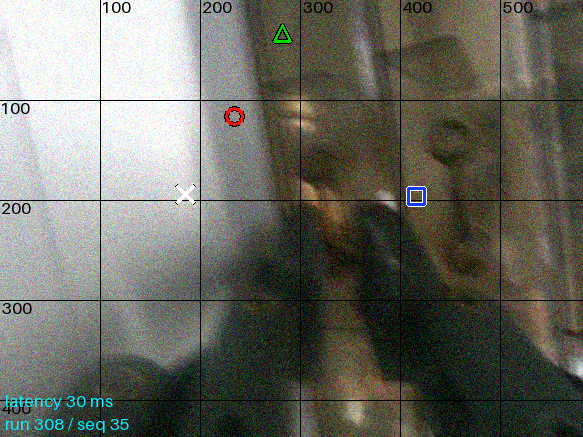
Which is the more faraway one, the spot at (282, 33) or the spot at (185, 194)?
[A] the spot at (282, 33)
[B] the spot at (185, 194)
[A]

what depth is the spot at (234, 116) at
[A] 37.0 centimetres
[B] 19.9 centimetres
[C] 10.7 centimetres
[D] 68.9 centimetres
[C]

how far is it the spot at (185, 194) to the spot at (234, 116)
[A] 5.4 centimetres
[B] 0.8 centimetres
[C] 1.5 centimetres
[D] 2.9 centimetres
[D]

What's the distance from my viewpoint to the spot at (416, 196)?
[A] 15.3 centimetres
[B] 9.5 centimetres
[B]

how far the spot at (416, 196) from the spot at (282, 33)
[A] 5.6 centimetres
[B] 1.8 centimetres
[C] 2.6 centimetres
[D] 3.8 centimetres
[A]

